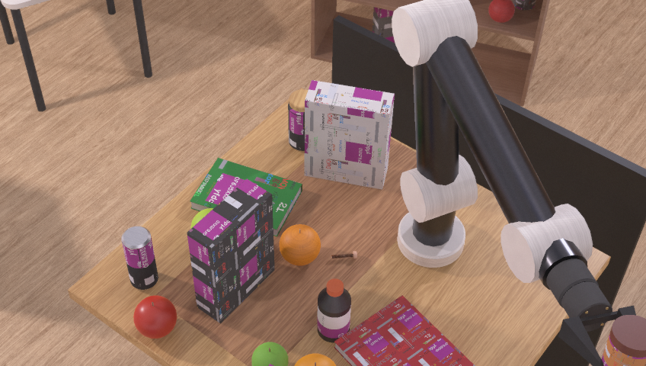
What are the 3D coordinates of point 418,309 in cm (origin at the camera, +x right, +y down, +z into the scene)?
(17.9, 23.6, 190.5)

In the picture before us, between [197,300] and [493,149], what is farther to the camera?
[197,300]

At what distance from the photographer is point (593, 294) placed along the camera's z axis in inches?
59.86

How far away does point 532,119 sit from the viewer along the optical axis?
2.09 metres

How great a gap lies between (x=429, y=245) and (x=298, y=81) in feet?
5.44

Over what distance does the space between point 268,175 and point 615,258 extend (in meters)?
0.77

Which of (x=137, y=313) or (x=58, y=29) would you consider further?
(x=58, y=29)

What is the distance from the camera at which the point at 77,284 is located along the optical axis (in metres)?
1.93

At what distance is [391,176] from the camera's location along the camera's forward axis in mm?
2126

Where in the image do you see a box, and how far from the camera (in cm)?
(347, 133), 200.2 cm

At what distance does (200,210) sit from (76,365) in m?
0.94

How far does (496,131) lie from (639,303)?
1.50m

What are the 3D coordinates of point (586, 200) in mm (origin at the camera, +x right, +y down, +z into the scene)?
(552, 36, 2133)

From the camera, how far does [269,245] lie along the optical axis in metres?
1.89

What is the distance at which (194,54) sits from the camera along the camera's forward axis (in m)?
3.61

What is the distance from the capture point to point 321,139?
2029 mm

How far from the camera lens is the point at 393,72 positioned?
227.4 centimetres

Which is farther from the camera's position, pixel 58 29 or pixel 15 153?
pixel 58 29
